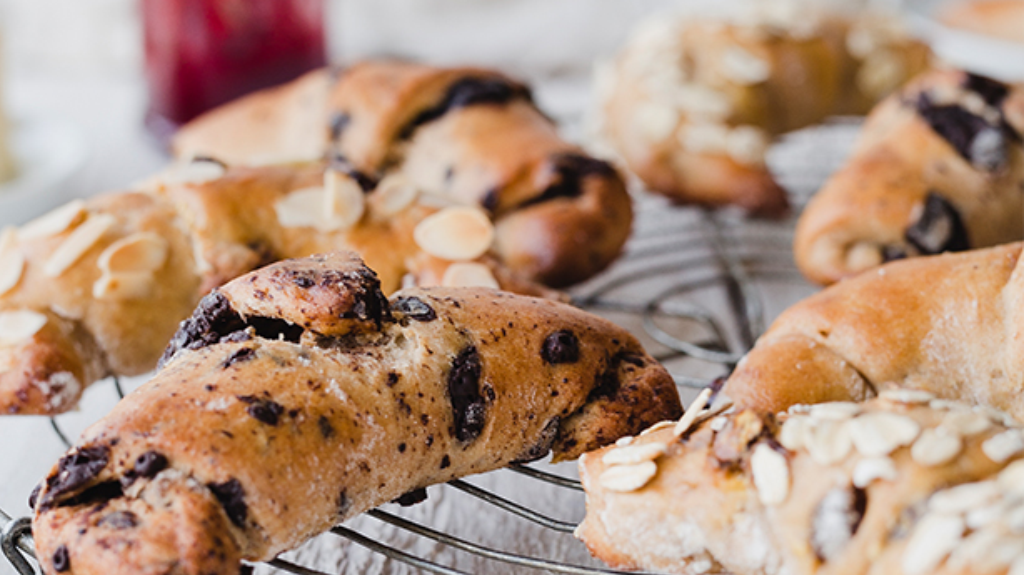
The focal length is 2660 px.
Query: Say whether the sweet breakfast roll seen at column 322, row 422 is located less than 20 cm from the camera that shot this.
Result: no
